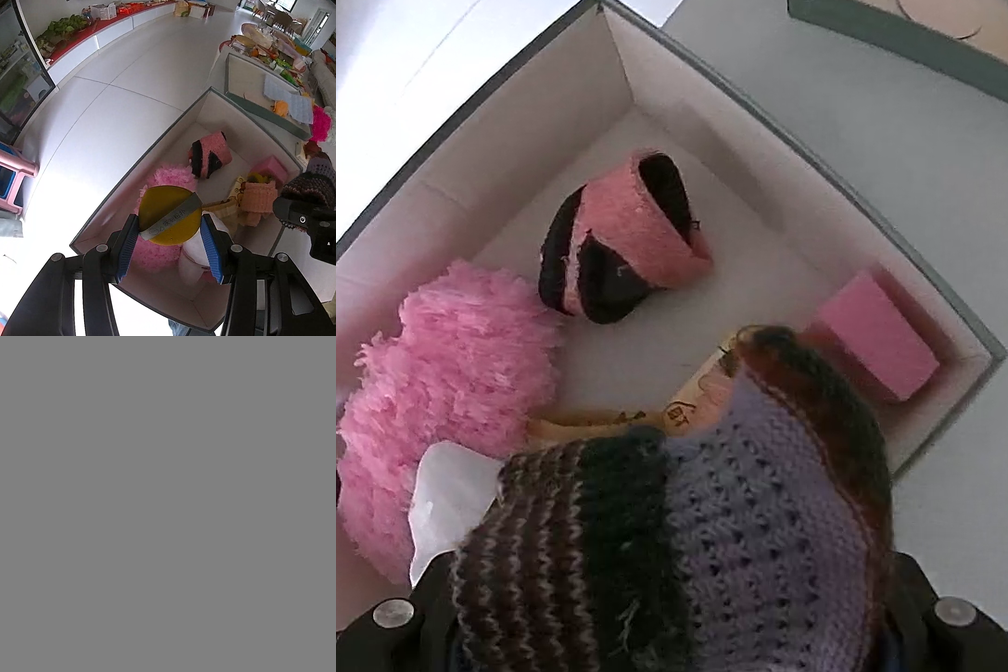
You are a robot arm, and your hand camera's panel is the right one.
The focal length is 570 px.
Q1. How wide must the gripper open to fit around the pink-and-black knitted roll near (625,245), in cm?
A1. 7.5 cm

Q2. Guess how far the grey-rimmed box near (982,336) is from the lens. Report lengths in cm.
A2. 17.4 cm

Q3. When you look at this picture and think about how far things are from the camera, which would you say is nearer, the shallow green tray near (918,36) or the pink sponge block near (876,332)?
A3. the pink sponge block

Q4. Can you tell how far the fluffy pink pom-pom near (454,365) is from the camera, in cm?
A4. 22.4 cm

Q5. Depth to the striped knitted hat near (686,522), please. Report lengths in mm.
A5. 81 mm

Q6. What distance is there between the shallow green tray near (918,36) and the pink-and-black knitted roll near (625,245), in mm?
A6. 200 mm

